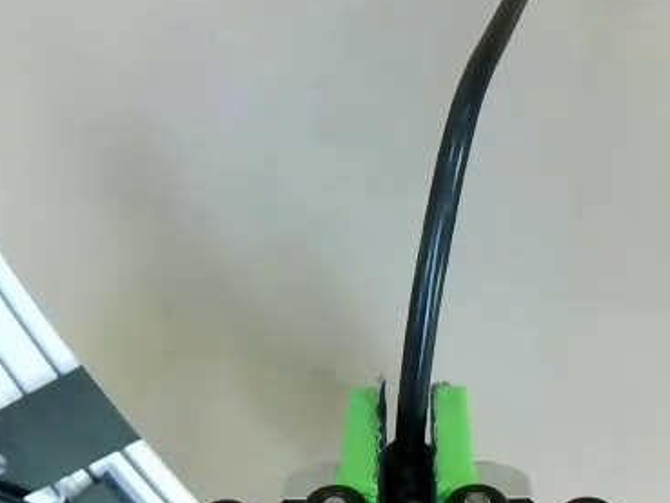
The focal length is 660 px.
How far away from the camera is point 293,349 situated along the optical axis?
27.6 cm

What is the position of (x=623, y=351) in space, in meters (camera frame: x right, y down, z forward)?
(0.139, 0.049, 0.295)

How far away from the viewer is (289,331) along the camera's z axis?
275 mm

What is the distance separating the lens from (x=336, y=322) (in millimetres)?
277

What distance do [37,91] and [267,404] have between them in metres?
0.165

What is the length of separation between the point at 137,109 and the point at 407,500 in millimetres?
196

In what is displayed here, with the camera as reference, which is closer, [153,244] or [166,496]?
[153,244]

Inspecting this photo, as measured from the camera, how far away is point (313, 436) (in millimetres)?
279

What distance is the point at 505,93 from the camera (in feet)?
0.918

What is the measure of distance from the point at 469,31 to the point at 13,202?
0.689 ft

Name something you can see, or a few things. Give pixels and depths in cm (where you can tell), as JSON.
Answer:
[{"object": "cable", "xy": [476, 89]}, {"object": "table", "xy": [177, 162], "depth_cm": 26.5}]

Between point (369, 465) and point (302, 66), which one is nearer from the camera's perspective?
point (369, 465)

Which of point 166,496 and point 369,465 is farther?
point 166,496

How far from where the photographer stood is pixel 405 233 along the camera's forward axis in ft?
0.913

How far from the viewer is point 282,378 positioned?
10.86 inches

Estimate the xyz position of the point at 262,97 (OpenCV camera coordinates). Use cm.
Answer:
(-3.1, -6.4, 26.8)

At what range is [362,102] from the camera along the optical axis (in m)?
0.272

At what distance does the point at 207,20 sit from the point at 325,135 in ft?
0.230
